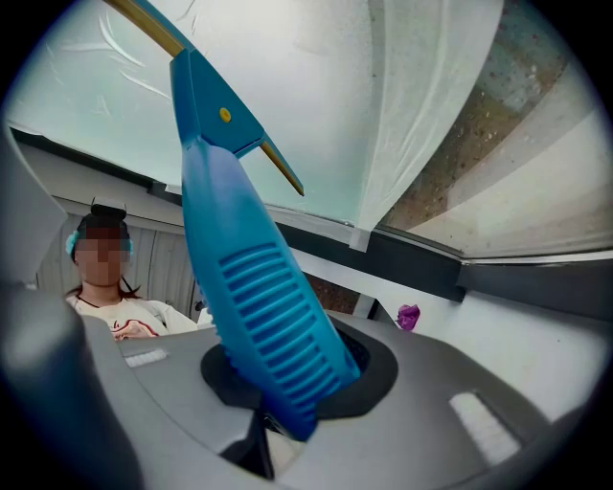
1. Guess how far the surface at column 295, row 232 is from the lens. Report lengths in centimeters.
about 45.8 cm
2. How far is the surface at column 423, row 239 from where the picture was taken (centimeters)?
about 34.6 cm
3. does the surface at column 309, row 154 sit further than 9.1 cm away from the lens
yes
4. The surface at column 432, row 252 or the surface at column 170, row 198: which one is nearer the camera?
the surface at column 432, row 252
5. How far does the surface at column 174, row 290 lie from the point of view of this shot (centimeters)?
about 169.1 cm
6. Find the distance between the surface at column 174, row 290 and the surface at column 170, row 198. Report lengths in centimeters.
about 175.1 cm
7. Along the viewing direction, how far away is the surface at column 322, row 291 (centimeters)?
about 237.3 cm
